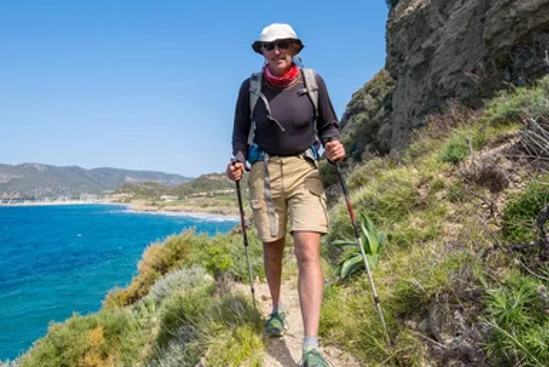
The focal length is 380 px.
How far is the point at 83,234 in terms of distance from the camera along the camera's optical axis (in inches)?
2252

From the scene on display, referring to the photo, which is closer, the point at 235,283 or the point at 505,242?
the point at 505,242

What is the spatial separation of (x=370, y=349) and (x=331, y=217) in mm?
4375

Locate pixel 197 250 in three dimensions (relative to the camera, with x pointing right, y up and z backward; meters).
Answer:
(-2.42, -2.06, -12.14)

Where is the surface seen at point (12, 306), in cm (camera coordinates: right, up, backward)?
(-1322, -608, -1959)

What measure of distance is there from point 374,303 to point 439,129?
273 inches

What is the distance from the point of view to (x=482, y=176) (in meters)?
5.00

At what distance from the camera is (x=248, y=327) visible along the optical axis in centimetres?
414

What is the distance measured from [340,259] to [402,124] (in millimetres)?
12292

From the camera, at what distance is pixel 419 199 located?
225 inches

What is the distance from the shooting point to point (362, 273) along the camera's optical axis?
473cm

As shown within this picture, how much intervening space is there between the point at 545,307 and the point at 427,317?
1043 mm

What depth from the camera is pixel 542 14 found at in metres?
9.07

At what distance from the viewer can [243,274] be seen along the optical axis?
729 cm

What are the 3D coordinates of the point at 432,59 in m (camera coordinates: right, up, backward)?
(5.84, 4.60, -13.55)

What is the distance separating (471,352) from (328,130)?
2118mm

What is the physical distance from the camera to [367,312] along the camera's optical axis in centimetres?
379

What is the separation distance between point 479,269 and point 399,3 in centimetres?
1666

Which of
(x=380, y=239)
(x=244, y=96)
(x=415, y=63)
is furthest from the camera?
(x=415, y=63)

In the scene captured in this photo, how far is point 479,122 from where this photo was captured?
7.59 metres

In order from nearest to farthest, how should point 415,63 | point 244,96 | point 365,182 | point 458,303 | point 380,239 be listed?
point 458,303 → point 244,96 → point 380,239 → point 365,182 → point 415,63

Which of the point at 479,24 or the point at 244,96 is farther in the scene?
the point at 479,24

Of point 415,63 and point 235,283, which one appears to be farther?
point 415,63
